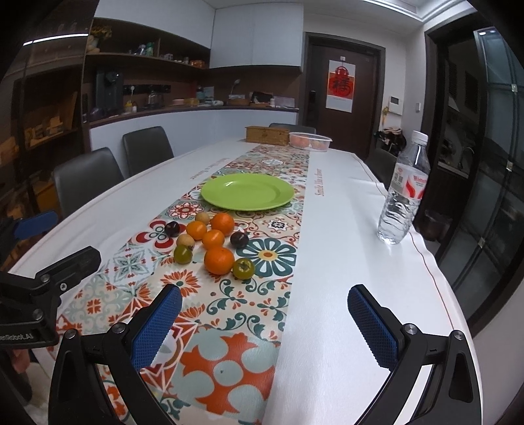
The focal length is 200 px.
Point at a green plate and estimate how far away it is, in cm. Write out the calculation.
Location: (239, 192)
Opposite edges: (201, 192), (293, 192)
Span in pixels = 293 − 201 = 92 px
Physical span ≈ 21.6 cm
Distance from the camera = focal length × physical span / span in pixels = 200 × 21.6 / 92 = 47.0 cm
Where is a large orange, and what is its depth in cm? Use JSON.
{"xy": [222, 222], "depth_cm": 31.7}
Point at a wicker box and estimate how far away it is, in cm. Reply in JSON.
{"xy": [255, 135], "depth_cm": 113.3}
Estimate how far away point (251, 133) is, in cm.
113.7
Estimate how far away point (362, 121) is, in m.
2.06
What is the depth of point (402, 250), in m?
0.33
